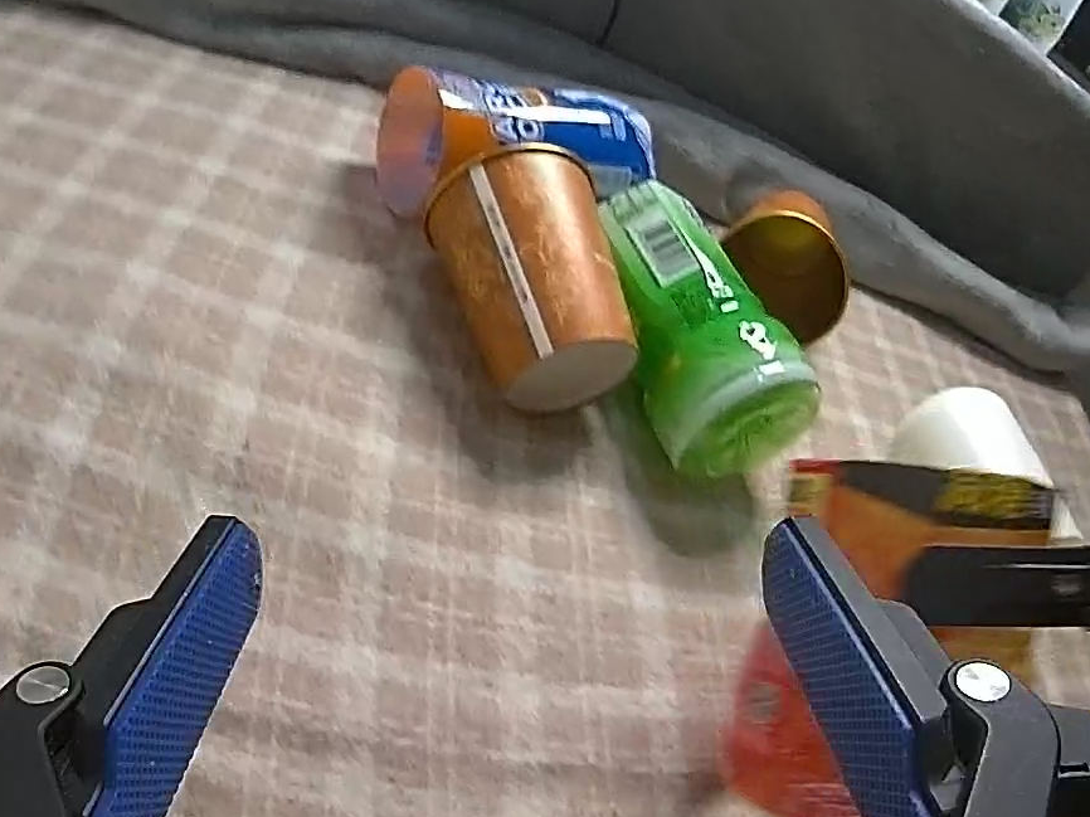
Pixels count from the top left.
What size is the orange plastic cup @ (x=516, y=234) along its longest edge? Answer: 9.9 cm
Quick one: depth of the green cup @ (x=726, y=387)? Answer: 26.4 cm
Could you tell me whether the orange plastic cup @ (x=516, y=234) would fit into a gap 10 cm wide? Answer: yes
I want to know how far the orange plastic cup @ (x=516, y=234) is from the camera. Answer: 27.5 cm
